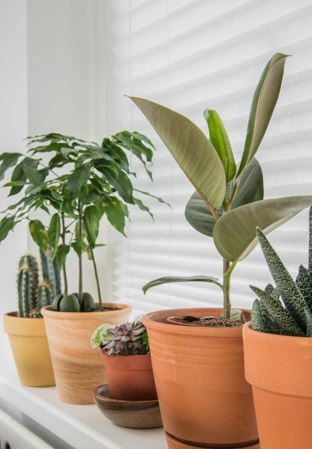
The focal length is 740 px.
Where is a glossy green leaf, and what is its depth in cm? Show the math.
Position in the image: (263, 107)
Edge pixels: (238, 175), (280, 53)
Span in the image = sqrt((280 - 238)^2 + (175 - 53)^2) = 129 px
Actual span: about 14.5 cm
Distance from the camera = focal length * actual span / span in the image = 740 * 14.5 / 129 = 83.2 cm
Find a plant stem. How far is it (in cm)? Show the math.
Position in the image: (80, 258)
Edge pixels: (79, 200), (80, 305)
Span in the image = sqrt((80 - 79)^2 + (305 - 200)^2) = 105 px
Actual span: about 16.4 cm
Distance from the camera = focal length * actual span / span in the image = 740 * 16.4 / 105 = 115.6 cm
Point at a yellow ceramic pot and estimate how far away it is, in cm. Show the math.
Position in the image: (29, 350)
Edge pixels: (16, 312), (42, 386)
Span in the image = sqrt((42 - 16)^2 + (386 - 312)^2) = 78 px
Actual span: about 12.9 cm
Distance from the camera = focal length * actual span / span in the image = 740 * 12.9 / 78 = 122.4 cm
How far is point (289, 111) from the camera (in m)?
0.993
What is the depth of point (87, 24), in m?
1.369
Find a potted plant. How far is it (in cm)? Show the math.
Position in the image: (33, 320)
Edge pixels: (29, 385), (40, 252)
Span in the image = sqrt((40 - 29)^2 + (385 - 252)^2) = 133 px
Actual span: about 22.1 cm
Distance from the camera = focal length * actual span / span in the image = 740 * 22.1 / 133 = 123.0 cm
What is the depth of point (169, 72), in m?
1.189
